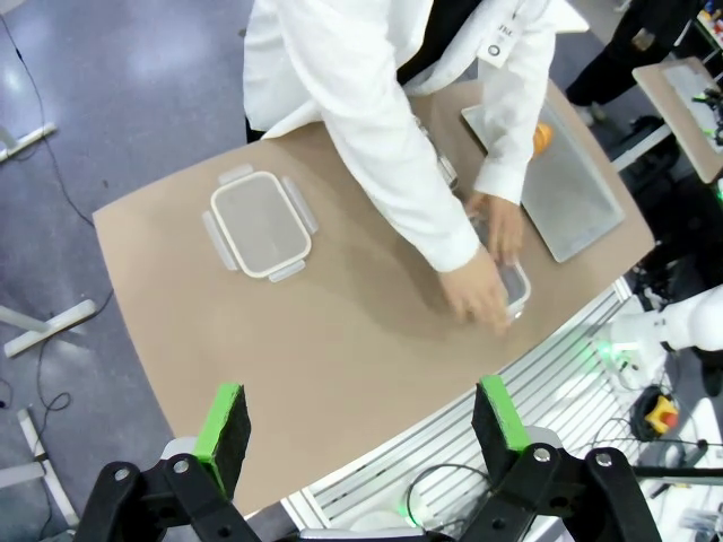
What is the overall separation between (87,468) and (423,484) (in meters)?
1.296

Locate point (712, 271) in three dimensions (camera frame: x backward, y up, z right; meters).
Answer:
(-1.933, 0.036, 2.249)

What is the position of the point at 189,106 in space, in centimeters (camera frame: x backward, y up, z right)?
(-169.9, 80.2, -80.8)

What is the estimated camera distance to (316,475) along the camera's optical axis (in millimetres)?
604

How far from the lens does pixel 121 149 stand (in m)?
1.574

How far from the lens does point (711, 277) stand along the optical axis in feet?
6.391

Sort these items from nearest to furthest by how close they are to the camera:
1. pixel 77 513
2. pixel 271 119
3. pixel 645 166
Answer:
pixel 271 119
pixel 77 513
pixel 645 166

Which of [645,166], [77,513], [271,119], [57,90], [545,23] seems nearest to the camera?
[545,23]

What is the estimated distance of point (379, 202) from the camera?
1.849 feet

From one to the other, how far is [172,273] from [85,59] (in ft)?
6.464

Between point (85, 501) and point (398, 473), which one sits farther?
point (85, 501)

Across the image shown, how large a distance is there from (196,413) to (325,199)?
438 mm

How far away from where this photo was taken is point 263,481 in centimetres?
58.5

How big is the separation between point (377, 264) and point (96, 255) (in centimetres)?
131.5

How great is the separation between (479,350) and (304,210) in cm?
40.7

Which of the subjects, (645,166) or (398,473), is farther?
(645,166)

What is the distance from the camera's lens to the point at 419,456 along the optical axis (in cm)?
77.9

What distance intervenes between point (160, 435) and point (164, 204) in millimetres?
1028

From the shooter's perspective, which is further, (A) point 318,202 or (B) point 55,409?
(B) point 55,409

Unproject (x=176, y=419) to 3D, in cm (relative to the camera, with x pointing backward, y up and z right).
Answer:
(-58.5, -22.8, -29.5)

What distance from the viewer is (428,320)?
720 millimetres

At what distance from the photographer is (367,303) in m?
0.705

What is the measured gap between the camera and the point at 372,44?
1.451 feet
